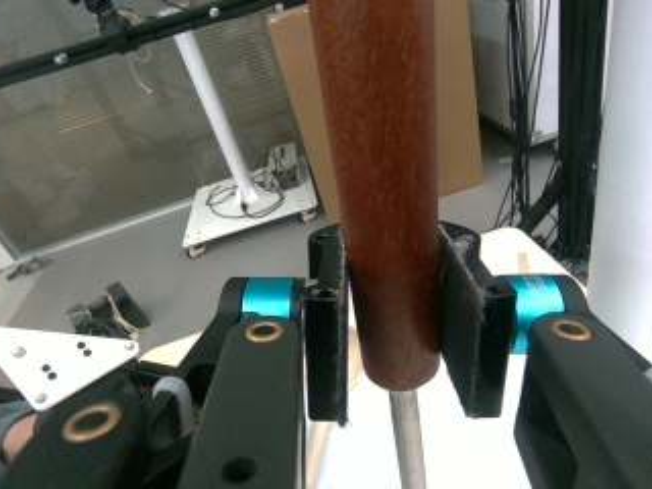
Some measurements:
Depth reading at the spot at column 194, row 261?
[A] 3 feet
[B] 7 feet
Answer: [B] 7 feet
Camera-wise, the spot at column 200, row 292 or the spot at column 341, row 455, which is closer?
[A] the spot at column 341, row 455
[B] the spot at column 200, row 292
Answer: [A] the spot at column 341, row 455
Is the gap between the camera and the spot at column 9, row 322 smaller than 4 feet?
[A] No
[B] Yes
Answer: [A] No
